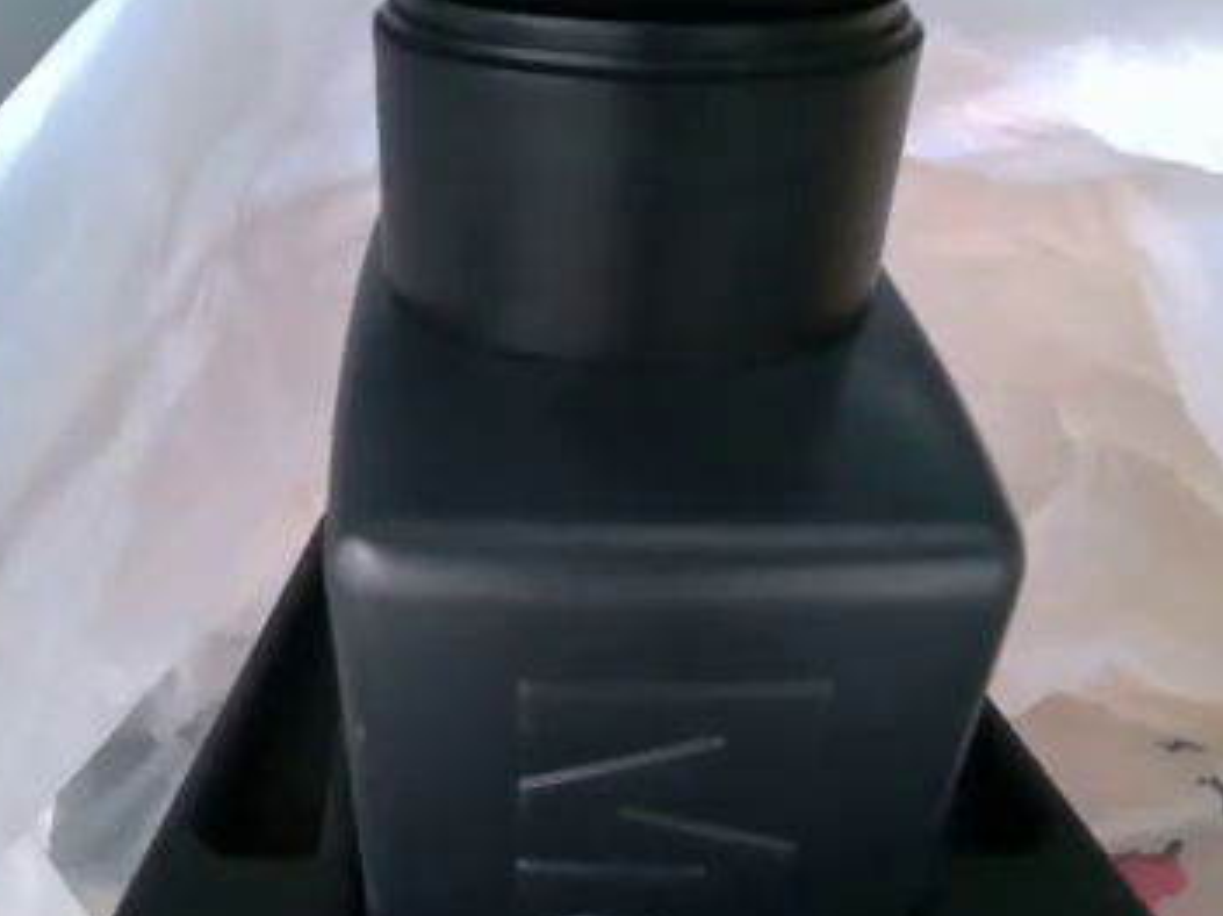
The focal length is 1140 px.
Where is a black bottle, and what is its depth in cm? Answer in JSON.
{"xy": [681, 555], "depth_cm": 5.6}
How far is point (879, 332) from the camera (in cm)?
7.0
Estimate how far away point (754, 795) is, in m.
0.06
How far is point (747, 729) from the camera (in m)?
0.06
